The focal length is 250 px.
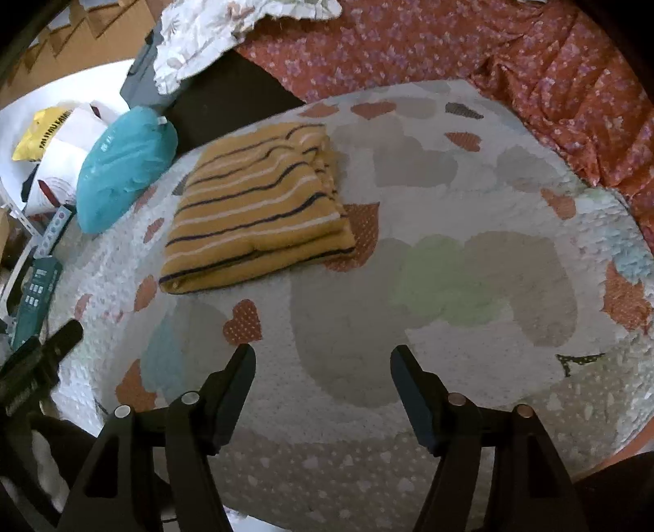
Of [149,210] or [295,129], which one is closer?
[295,129]

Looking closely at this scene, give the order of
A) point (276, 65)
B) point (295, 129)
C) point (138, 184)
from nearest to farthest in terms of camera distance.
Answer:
point (295, 129) < point (276, 65) < point (138, 184)

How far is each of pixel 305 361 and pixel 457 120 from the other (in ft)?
1.414

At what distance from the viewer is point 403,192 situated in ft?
0.856

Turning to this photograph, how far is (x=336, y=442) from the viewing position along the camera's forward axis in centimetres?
14.7

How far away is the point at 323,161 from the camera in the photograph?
273 millimetres

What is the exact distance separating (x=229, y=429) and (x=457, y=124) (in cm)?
46.7

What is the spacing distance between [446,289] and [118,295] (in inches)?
18.26

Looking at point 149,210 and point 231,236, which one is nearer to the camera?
point 231,236

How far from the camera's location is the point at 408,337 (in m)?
0.175

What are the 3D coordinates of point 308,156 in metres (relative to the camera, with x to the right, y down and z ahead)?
(-0.015, -0.133, 0.247)

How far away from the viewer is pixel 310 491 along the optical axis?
0.130 m

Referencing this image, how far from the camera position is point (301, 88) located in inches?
18.51

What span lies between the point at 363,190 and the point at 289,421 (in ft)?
0.817

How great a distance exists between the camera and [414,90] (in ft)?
1.315

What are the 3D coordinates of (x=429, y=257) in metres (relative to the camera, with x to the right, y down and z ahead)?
(0.094, -0.021, 0.208)

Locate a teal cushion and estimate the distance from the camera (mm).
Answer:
(122,163), 418 mm

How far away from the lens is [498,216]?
0.696ft
